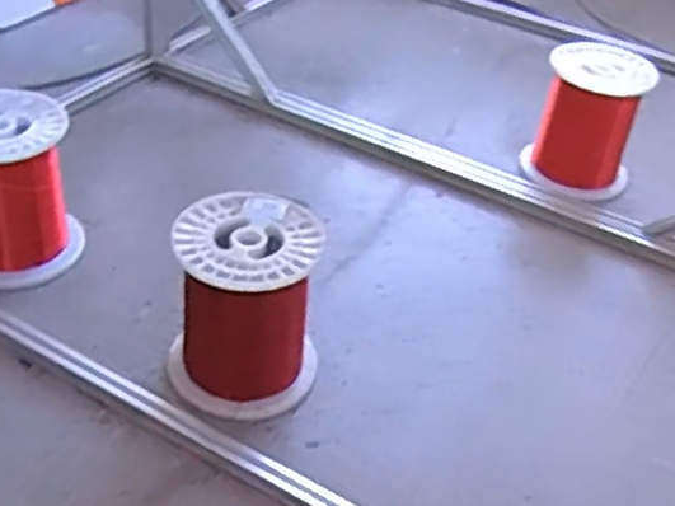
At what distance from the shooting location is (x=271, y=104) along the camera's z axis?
71.62 inches

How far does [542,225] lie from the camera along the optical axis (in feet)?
5.332

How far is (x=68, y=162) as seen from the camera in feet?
5.499

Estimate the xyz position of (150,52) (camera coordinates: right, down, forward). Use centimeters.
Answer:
(-40.5, -43.4, 193.2)

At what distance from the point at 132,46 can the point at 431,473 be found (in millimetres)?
1196

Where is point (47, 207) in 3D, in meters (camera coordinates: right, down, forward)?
(-0.434, -0.068, 1.332)

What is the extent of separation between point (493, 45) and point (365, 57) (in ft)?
1.056

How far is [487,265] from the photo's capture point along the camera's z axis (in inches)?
59.78

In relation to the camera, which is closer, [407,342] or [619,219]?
[407,342]

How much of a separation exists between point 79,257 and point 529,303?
735 mm

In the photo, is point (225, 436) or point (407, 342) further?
point (407, 342)

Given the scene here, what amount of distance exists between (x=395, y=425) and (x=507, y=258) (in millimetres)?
435

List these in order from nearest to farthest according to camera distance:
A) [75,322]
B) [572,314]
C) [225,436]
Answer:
[225,436]
[75,322]
[572,314]

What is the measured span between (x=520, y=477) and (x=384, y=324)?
31.5cm

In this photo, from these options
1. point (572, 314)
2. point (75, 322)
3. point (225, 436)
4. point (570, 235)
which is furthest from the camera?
point (570, 235)

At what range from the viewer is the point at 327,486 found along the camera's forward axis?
1.169 meters

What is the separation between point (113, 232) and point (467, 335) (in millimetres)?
629

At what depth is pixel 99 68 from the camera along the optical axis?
74.06 inches

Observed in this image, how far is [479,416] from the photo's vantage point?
126.5 cm

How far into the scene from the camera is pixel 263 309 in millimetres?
1175

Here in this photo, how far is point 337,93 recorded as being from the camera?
6.650 feet

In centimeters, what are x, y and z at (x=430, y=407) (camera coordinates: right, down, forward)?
(13.1, 21.8, 126.6)

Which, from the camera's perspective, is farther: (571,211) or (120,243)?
(571,211)
